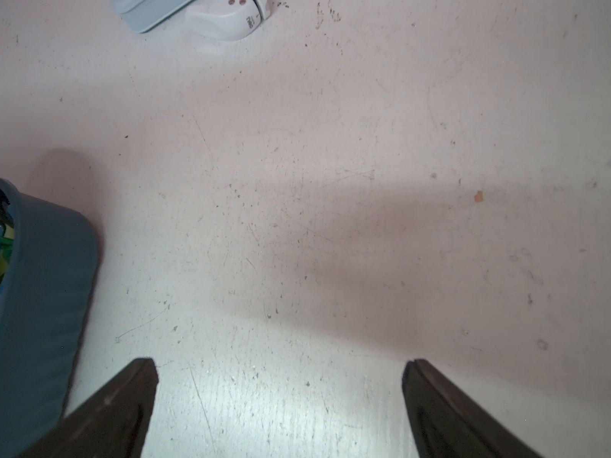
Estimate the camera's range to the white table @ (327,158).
about 18.3 centimeters
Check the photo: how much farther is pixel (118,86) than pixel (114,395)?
about 16.7 centimeters
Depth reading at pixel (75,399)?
about 19.2 centimeters
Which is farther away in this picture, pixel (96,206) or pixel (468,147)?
pixel (96,206)
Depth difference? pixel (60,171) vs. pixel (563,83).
about 7.2 centimeters
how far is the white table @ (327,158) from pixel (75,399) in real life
about 26.6 centimeters
